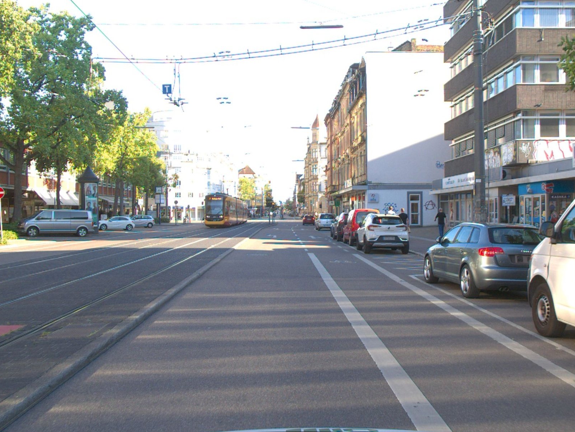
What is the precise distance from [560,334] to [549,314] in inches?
10.3

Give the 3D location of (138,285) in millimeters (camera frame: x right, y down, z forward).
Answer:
(-3047, 1344, 11935)

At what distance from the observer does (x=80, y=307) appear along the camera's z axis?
30.2 ft

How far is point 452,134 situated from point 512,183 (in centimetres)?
1445

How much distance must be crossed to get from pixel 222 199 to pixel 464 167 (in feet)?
90.0

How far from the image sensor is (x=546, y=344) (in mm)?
7062

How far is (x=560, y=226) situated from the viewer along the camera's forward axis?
7.41 meters

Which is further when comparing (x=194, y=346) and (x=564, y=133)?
(x=564, y=133)

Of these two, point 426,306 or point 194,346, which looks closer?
point 194,346

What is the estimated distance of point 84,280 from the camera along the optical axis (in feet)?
42.6

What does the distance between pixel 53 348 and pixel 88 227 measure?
131 ft

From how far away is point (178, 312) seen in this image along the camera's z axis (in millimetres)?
9074

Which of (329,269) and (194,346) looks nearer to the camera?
(194,346)

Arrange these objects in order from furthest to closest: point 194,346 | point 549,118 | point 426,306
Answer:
point 549,118 > point 426,306 > point 194,346

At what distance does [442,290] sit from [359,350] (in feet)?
20.0

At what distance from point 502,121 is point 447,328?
99.9ft

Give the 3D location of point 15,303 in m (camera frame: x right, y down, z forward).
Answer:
(-4.41, 1.35, 9.53)

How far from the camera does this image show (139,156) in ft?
251

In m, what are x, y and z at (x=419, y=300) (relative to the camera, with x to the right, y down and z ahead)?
(2.44, 1.48, 10.66)

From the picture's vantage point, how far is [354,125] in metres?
62.7

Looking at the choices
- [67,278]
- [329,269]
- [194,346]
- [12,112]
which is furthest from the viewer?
[12,112]

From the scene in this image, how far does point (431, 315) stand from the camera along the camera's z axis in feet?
29.6

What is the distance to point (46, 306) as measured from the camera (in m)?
9.14
